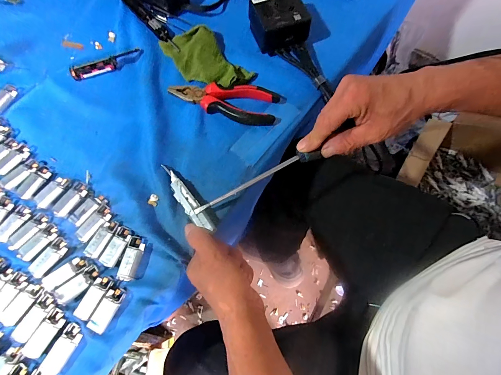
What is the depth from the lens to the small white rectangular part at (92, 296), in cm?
30.4
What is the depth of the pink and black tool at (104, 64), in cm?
41.7
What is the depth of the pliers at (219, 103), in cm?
39.1
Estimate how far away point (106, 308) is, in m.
0.295
